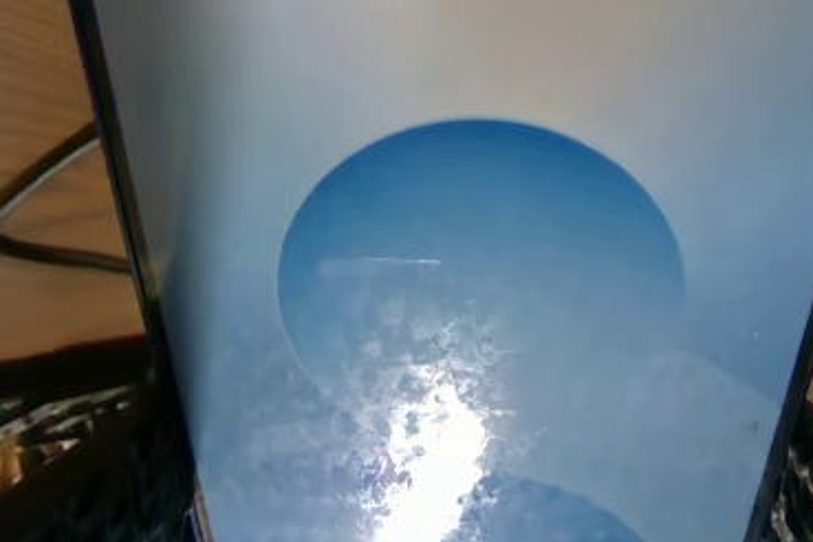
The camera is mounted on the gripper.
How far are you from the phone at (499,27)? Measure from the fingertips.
It's 5.7 cm.

